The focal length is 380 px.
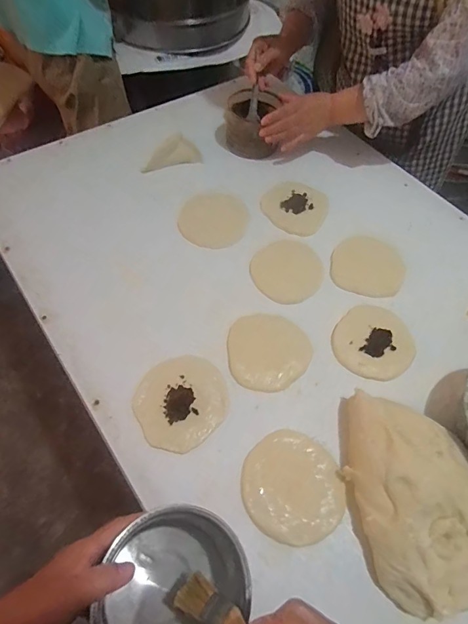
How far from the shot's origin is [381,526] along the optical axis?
451 mm

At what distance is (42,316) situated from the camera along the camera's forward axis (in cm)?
62.3

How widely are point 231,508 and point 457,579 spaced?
269 millimetres

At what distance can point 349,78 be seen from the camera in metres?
0.837

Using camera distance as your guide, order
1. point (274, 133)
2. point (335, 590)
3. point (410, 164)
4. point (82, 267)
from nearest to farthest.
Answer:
point (335, 590) < point (82, 267) < point (274, 133) < point (410, 164)

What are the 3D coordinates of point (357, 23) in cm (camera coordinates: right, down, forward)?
(23.5, -54.8, 72.8)

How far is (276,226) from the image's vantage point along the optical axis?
0.736m

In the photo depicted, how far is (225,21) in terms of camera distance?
4.215ft

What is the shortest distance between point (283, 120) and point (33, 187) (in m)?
0.517

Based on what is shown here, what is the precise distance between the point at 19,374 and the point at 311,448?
1.204 meters

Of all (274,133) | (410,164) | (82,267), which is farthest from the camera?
(410,164)

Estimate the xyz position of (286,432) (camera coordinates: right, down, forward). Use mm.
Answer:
(73, 169, 537)

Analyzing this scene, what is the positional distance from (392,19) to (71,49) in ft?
2.389

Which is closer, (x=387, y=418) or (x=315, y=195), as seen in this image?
(x=387, y=418)

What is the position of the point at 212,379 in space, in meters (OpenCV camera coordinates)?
(-0.032, 0.101, 0.567)

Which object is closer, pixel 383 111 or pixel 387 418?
pixel 387 418

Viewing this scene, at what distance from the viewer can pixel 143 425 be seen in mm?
534

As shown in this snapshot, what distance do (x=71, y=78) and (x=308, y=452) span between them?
3.415ft

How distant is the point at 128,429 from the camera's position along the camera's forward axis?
0.534m

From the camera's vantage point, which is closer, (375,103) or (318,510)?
(318,510)

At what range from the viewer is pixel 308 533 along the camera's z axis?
0.471m

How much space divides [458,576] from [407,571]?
0.062 meters

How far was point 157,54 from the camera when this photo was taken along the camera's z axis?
126.4 centimetres
